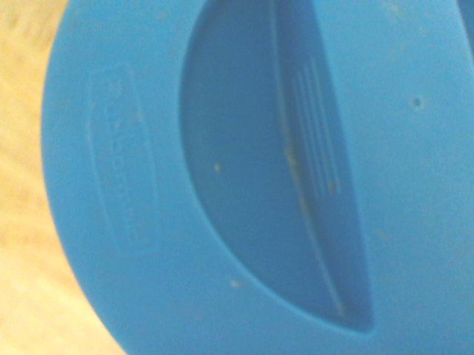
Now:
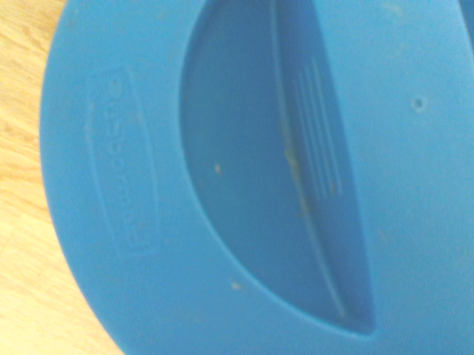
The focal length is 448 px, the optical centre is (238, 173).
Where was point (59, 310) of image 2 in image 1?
out of view
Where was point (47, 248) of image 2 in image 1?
[47, 318]
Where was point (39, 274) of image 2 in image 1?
[36, 341]
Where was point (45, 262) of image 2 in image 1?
[44, 330]
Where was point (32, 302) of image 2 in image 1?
out of view
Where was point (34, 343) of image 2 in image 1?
out of view
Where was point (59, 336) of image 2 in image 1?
out of view
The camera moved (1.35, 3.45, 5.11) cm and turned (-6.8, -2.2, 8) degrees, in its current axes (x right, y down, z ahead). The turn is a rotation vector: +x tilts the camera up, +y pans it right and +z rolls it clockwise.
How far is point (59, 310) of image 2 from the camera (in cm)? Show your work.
Same point in image 1: out of view, so can't triangulate
Depth by eye: about 30.9 cm
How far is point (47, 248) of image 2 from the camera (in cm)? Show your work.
Same point in image 1: (47, 318)
Lens distortion: small
Without the rotation = (47, 318) rotated by (6.8, 2.2, -8) degrees = (90, 282)
Parallax in x = 90 - 47 = 43 px
Pixels from centre = 90 - 238 = -148 px
Depth = (focal length * move right - pixels from centre * move ahead) / parallax = (448 * 1.35 - (-148) * 5.11) / 43 = (604.8 - (-756.28)) / 43 = 1361.08 / 43 = 31.7 cm
